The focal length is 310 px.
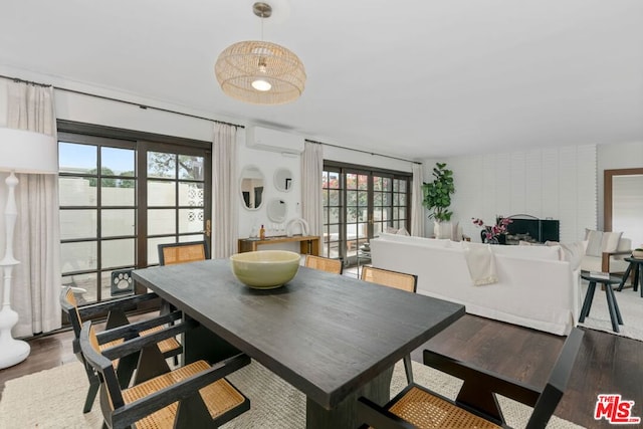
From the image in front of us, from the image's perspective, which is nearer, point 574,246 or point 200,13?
point 200,13

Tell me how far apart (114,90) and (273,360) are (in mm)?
3473

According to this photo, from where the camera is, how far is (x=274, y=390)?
2082 mm

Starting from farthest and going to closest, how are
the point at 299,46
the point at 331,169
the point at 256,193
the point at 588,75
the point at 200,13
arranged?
1. the point at 331,169
2. the point at 256,193
3. the point at 588,75
4. the point at 299,46
5. the point at 200,13

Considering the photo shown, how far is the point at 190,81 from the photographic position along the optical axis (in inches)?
118

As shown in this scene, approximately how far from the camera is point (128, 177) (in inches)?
134

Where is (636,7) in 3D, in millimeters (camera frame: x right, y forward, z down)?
(1856, 1824, -1220)

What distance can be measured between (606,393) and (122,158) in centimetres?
464

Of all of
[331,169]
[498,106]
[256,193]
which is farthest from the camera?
[331,169]

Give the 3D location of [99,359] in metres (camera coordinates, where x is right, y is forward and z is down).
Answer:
(-0.67, 0.94, 0.44)

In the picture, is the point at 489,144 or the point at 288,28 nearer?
the point at 288,28

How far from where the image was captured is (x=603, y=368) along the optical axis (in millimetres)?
2369

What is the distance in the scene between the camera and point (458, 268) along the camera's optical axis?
3576mm

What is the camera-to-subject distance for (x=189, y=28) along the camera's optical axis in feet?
6.91

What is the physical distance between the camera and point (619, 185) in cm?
572

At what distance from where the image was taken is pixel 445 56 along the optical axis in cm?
246

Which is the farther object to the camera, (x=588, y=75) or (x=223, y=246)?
(x=223, y=246)

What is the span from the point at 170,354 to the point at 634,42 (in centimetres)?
373

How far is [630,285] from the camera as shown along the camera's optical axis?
15.4 feet

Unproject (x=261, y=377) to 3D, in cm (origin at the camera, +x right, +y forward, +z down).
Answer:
(-43, 224, 118)

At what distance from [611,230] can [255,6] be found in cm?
711

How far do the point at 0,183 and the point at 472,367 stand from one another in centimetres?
373

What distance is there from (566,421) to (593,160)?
19.4ft
